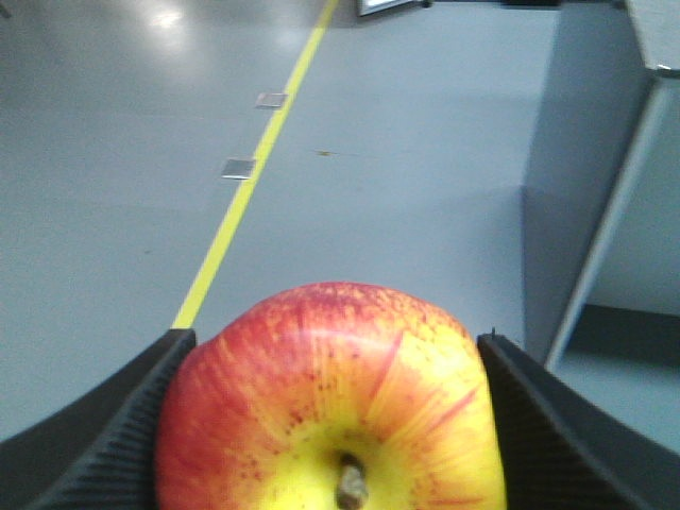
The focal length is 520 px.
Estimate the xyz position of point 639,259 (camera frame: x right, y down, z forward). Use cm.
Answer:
(73.4, 5.3, 129.4)

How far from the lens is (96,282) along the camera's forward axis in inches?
67.65

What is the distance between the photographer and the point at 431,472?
0.461 ft

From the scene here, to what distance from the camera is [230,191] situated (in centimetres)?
194.8

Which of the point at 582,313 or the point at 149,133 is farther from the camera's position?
the point at 149,133

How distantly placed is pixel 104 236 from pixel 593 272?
157.1 centimetres

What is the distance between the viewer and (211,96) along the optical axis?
2.39 m

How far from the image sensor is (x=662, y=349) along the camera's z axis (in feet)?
4.47

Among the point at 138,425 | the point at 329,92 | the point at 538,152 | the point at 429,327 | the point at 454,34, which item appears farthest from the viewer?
the point at 454,34

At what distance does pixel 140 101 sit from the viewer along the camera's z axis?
242.5 centimetres

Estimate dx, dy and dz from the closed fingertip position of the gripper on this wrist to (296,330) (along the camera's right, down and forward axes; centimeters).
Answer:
(-0.8, -1.2, -2.0)

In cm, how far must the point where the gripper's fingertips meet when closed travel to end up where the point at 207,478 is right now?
5.4

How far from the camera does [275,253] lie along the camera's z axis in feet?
5.65

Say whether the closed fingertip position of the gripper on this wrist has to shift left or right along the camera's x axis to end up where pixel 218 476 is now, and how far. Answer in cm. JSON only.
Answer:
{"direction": "left", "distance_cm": 3.2}

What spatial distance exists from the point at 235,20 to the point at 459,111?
57.00 inches

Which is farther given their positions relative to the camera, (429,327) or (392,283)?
(392,283)

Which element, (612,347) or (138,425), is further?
(612,347)

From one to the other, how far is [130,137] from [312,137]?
790 mm

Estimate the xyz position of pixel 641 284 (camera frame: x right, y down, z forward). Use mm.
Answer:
(778, 119, 1361)

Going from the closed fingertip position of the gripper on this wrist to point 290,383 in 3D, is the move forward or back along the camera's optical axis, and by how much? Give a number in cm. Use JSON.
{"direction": "back", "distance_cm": 2.4}

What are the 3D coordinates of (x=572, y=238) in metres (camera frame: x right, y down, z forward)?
(0.449, 0.001, 1.014)

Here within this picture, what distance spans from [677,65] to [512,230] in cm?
105.8

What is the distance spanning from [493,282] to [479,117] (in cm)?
81.7

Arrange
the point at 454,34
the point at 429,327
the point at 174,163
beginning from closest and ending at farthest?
the point at 429,327
the point at 174,163
the point at 454,34

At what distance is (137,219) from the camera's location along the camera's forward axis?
6.226 feet

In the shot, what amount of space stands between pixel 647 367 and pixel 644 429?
0.17m

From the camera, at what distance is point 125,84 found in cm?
253.1
